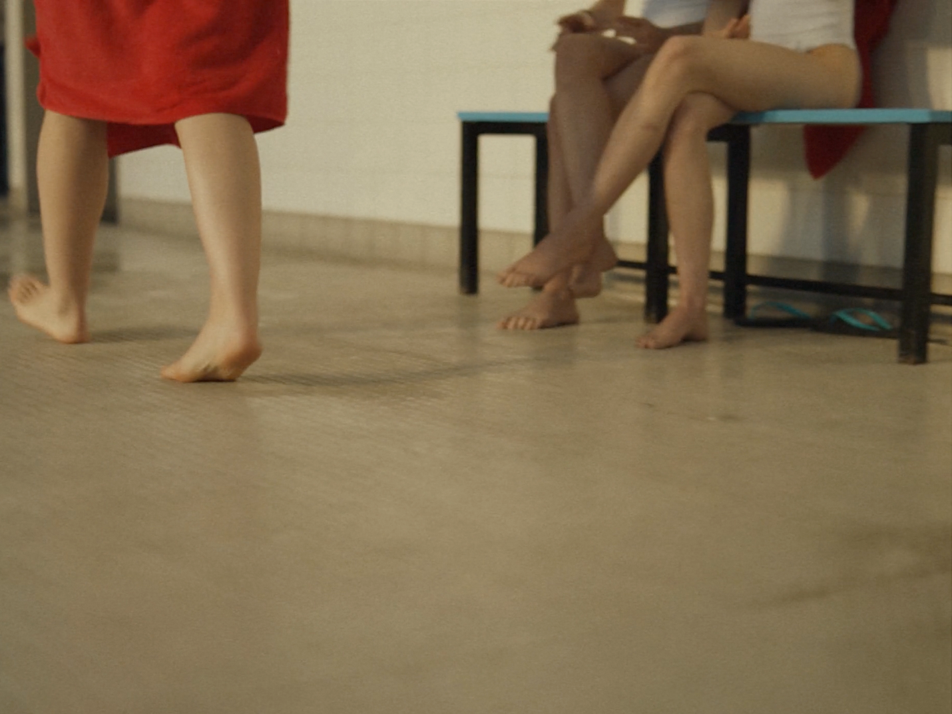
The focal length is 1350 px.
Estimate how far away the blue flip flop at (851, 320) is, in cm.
287.1
